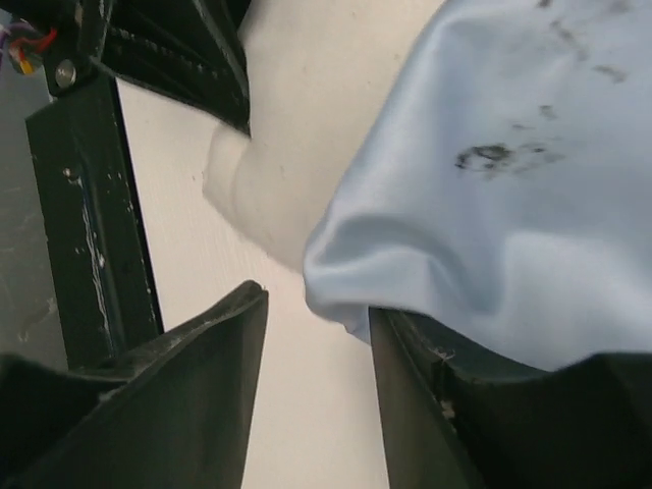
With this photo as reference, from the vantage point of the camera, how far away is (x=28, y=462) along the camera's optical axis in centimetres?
3.6

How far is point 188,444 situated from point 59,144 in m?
0.484

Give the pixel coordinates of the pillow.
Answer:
(296, 123)

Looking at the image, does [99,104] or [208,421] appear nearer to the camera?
[208,421]

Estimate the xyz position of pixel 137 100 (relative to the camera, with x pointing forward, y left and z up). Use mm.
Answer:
(405, 190, 144)

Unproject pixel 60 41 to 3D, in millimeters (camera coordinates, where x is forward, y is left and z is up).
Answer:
(436, 290, 220)

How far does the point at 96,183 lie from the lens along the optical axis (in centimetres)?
42.3

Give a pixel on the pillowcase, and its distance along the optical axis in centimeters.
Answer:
(489, 183), 11.9 centimeters

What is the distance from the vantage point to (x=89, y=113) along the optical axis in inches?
16.79

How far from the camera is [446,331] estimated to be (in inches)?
3.73

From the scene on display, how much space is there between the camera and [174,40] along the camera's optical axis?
6.69 inches

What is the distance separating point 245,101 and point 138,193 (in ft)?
0.874

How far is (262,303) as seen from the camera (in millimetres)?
147

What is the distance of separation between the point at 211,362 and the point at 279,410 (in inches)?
11.12

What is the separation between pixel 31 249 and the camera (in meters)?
0.460

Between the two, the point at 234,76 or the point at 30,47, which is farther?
the point at 30,47

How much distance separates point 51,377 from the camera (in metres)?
0.038

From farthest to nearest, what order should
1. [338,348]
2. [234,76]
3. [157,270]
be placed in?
1. [157,270]
2. [338,348]
3. [234,76]

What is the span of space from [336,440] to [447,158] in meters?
0.271

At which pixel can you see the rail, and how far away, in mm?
(88, 224), 423 mm
